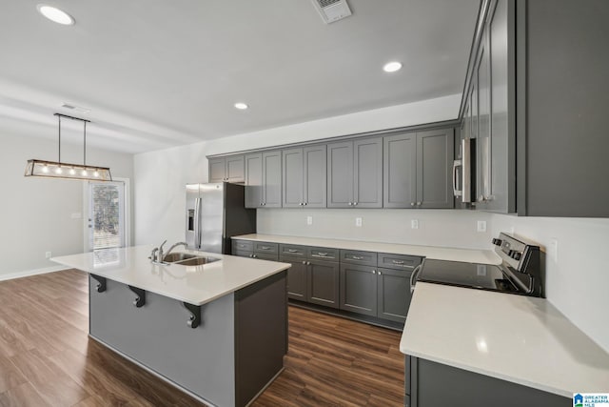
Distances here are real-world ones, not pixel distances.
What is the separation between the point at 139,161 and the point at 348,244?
577 centimetres

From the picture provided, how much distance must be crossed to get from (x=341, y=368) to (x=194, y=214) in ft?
10.5

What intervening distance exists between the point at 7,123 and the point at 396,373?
6.40 m

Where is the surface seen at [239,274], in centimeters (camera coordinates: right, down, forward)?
(-49, 54, 190)

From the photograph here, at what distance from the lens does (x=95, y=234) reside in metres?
5.73

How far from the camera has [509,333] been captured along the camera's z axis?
1.05 meters

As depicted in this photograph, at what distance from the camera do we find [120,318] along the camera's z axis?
2365 mm

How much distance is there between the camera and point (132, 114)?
3.58 metres

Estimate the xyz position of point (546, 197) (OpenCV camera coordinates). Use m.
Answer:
(0.73, -0.02, 0.76)

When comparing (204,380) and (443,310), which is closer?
(443,310)

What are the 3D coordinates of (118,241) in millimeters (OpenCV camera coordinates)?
(-4529, 927, 6141)

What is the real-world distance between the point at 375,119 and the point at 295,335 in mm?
2874

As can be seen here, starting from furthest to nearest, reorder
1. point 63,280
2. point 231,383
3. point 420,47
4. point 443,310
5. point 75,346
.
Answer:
point 63,280, point 75,346, point 420,47, point 231,383, point 443,310

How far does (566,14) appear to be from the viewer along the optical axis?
73 cm

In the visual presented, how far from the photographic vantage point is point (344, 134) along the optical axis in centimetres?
348

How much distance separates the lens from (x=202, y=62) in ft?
7.52

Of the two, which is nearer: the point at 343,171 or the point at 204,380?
the point at 204,380

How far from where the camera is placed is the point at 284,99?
311cm

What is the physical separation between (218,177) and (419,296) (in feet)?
13.1

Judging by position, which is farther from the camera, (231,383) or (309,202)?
(309,202)

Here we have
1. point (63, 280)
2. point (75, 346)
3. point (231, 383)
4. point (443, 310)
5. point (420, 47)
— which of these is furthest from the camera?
point (63, 280)

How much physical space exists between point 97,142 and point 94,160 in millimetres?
741

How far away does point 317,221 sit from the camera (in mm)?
3898
